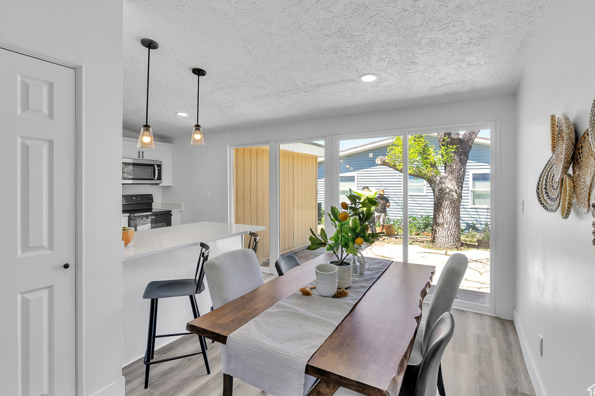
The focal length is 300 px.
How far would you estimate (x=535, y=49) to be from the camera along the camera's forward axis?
1.95 metres

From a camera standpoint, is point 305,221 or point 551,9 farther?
point 305,221

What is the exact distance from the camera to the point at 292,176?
15.0 ft

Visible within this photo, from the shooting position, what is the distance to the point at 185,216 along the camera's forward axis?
5.46 m

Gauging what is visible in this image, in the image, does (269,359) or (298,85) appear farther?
(298,85)

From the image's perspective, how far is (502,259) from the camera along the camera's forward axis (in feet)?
10.3

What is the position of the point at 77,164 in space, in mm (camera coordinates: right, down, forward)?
(-1187, -184, 1574)

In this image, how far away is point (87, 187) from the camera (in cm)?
160

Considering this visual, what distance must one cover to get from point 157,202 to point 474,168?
523 centimetres

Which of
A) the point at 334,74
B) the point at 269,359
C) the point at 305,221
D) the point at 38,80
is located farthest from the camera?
the point at 305,221

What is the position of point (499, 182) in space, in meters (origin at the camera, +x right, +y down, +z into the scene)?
(2.10, -0.16, 3.14)

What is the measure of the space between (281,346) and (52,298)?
1.25 metres

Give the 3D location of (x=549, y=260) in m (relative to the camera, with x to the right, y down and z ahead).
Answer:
(1.37, 0.34, 1.65)

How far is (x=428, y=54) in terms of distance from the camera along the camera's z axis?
2.22m

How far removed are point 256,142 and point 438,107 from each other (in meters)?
2.60

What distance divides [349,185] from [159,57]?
8.69 feet

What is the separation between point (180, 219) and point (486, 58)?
5.09 metres

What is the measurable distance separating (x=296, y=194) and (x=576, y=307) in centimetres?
356

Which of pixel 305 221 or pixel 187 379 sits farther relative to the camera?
pixel 305 221

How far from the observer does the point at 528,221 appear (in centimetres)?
226

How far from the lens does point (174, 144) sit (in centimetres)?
555

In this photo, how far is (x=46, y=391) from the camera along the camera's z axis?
1493 millimetres

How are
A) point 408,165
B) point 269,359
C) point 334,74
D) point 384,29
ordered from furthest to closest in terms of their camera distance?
point 408,165
point 334,74
point 384,29
point 269,359
